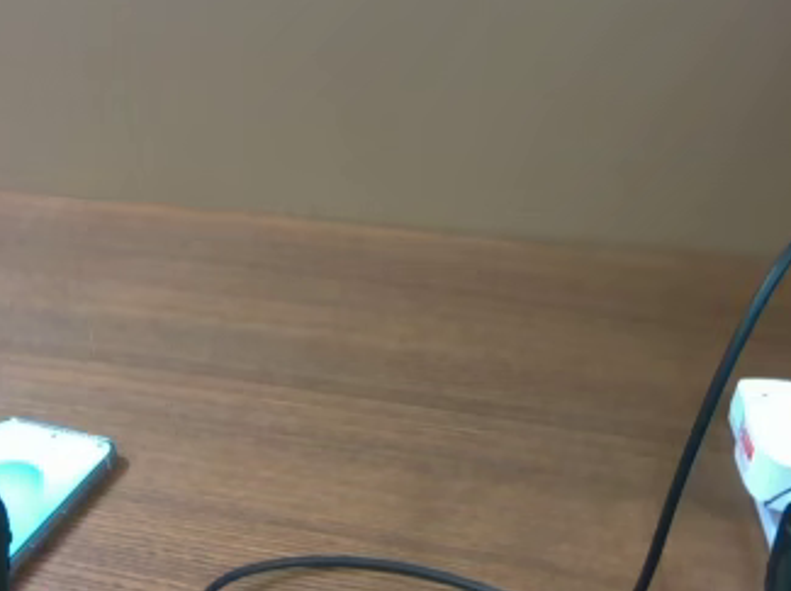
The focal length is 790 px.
The phone lies roughly 12.8 inches from the fingertips.
